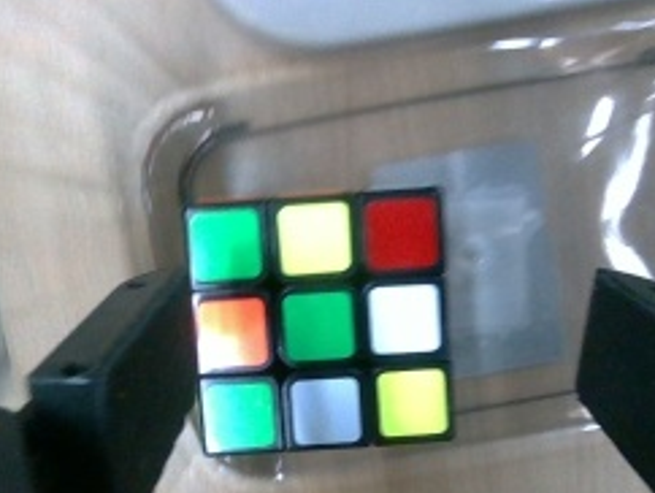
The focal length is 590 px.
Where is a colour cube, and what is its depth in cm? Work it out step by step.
Position in the image: (315, 269)
Endpoints: (312, 199), (329, 445)
Size in the image = sqrt((329 - 312)^2 + (445 - 199)^2) = 247 px
Physical size ≈ 5.4 cm
Distance = focal length * physical size / size in the image = 590 * 5.4 / 247 = 12.9 cm
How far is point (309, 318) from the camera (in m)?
0.127
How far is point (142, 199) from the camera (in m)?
0.182
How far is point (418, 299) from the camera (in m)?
0.126
